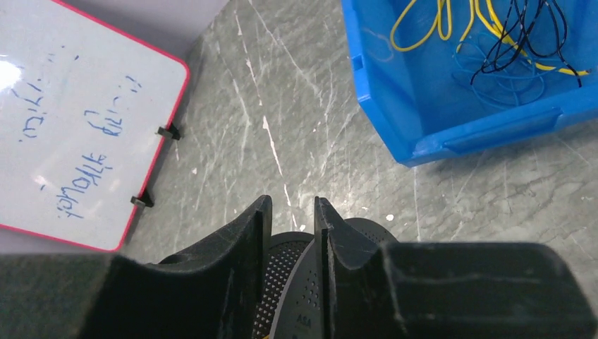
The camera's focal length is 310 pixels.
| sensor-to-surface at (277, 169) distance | 41.7 centimeters |
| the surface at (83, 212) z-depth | 58.7 centimeters |
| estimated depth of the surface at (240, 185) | 45.9 centimeters |
